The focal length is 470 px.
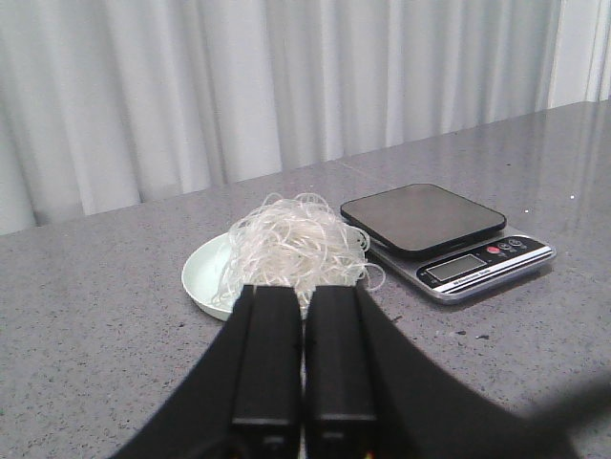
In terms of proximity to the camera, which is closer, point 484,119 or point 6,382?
point 6,382

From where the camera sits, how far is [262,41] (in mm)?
733

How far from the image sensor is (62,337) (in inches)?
16.83

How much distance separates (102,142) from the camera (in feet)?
2.221

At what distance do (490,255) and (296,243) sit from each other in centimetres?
18.8

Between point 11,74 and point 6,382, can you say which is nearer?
point 6,382

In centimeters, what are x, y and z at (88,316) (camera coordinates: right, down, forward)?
(-21.0, 10.4, 45.5)

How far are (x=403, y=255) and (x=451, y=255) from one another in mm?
47

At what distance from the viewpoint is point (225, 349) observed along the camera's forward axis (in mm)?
86

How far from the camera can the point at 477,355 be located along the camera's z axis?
36.0cm

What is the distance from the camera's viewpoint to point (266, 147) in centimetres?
79.9

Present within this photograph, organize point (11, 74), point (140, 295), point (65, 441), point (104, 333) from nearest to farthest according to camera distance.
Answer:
1. point (65, 441)
2. point (104, 333)
3. point (140, 295)
4. point (11, 74)

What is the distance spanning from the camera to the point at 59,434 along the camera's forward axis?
324mm

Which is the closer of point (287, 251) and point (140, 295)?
point (287, 251)

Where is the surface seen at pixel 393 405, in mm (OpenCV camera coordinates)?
(13, 29, 69)

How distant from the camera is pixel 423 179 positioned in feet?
2.354

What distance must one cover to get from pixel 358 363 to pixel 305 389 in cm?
1.1

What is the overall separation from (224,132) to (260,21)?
184 millimetres

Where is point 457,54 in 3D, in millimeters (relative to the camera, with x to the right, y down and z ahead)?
(288, -293, 898)

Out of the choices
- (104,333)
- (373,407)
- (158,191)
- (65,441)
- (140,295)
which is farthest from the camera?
(158,191)

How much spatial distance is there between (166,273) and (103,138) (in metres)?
0.269

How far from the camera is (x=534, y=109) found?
1053mm

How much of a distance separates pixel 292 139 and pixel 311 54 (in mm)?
147
